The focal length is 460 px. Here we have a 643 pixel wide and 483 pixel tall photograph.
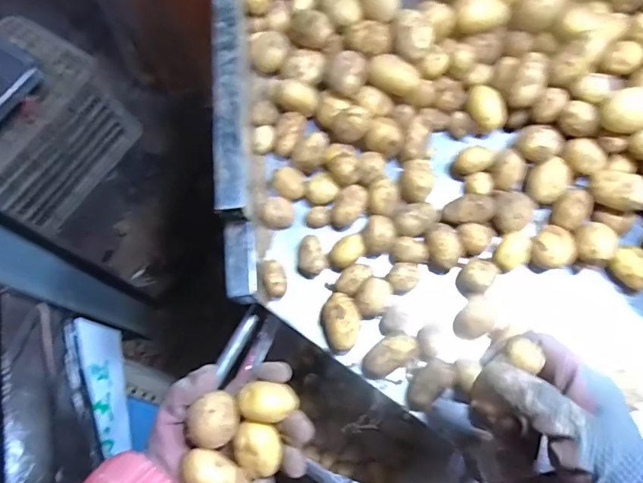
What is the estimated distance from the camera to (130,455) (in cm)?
35.8

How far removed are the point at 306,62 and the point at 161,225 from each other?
2.886 feet

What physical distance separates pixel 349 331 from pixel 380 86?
0.884 ft

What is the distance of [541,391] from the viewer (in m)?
0.28

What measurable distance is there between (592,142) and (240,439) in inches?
17.37

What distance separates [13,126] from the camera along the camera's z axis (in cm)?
106.8

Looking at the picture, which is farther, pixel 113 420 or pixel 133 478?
pixel 113 420

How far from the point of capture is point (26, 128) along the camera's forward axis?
109.1cm

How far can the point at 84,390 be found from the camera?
24.75 inches

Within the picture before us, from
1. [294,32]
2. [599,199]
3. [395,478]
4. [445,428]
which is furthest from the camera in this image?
[395,478]

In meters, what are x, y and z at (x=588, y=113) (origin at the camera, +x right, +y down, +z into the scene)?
(0.264, -0.126, 0.464)

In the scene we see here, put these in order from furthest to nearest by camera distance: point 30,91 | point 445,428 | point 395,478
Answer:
point 30,91 → point 395,478 → point 445,428

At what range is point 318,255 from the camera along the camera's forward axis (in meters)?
0.47

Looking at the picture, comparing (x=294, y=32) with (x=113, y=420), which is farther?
(x=113, y=420)

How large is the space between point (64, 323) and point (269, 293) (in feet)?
1.18

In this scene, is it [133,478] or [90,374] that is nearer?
[133,478]

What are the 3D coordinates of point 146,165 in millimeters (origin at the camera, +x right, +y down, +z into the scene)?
(-535, -231, 1396)

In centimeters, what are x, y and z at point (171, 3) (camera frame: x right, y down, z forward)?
(-36.3, -57.6, 112.1)

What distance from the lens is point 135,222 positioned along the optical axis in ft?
4.17

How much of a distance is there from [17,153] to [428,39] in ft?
3.43

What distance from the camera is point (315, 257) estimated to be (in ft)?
1.55

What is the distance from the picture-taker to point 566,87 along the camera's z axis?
487 mm

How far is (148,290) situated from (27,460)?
0.76 metres
